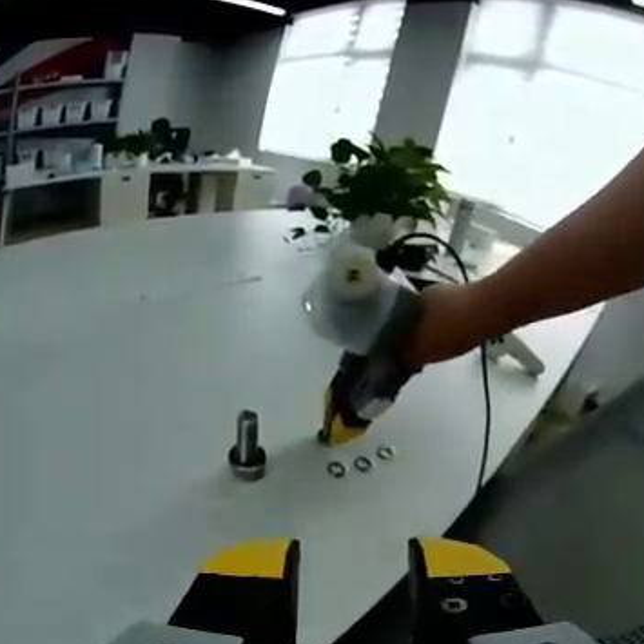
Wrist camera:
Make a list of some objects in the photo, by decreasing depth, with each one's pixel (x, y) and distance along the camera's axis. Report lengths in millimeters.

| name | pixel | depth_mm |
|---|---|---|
| white desk | [224, 185] | 3255 |
| green potted plant | [138, 144] | 2624 |
| green potted plant | [383, 191] | 983 |
| metal bolt | [247, 458] | 338 |

